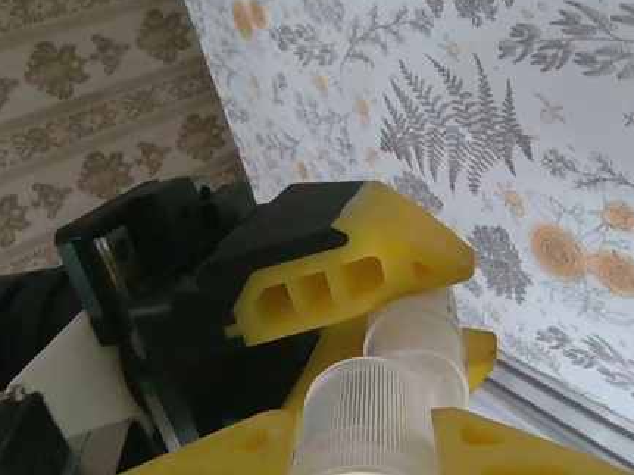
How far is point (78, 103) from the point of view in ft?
2.37

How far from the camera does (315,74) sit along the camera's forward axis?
0.49 metres

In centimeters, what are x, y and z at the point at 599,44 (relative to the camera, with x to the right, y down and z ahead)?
(13.2, -9.0, 25.6)

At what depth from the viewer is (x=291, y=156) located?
622mm

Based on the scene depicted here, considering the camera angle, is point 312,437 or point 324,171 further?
point 324,171

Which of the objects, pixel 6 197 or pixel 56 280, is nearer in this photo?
pixel 56 280

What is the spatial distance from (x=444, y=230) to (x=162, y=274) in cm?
8.0

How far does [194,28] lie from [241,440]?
2.246 feet

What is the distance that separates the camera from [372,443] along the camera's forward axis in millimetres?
84

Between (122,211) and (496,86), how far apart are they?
239 mm

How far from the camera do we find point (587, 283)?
33.4 cm

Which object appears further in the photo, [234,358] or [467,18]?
[467,18]

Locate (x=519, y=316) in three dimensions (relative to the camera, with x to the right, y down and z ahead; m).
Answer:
(0.147, 0.057, 0.408)

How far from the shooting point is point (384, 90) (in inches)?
16.56

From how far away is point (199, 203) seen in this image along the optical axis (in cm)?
18.5

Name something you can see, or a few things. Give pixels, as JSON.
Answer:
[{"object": "ribbed clear cap", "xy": [364, 468]}]

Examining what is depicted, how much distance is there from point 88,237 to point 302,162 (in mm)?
465

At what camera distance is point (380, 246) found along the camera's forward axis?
0.469 feet
